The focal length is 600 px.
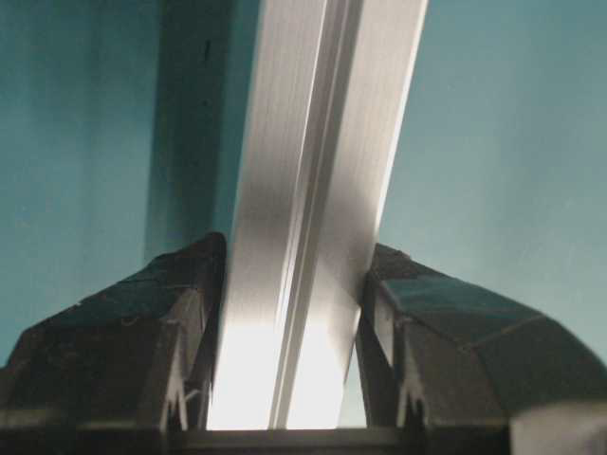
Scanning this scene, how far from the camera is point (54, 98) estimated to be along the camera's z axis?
0.593 ft

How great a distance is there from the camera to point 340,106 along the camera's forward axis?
11.6 centimetres

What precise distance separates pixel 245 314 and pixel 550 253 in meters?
0.12

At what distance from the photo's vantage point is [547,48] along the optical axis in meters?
0.18

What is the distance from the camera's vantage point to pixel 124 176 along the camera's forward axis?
191mm

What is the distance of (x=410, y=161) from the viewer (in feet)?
0.63

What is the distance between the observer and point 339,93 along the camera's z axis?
115 mm

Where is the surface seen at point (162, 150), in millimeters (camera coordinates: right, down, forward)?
(-40, -23, 188)

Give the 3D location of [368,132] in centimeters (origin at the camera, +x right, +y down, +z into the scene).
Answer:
(1.5, -1.8, 11.8)

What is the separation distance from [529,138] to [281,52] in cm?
10.9

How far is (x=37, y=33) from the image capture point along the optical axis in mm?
173

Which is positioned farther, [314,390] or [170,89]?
[170,89]

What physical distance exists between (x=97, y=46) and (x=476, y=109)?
11.5 cm

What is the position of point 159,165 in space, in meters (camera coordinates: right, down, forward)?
(-0.042, -0.018, 0.190)

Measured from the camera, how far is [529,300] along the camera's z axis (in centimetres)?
21.3

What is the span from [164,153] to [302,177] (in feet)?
0.26

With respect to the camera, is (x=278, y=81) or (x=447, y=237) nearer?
(x=278, y=81)

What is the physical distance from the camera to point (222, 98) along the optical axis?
0.18m

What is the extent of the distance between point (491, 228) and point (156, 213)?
0.11m

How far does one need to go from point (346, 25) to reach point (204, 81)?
7.7cm
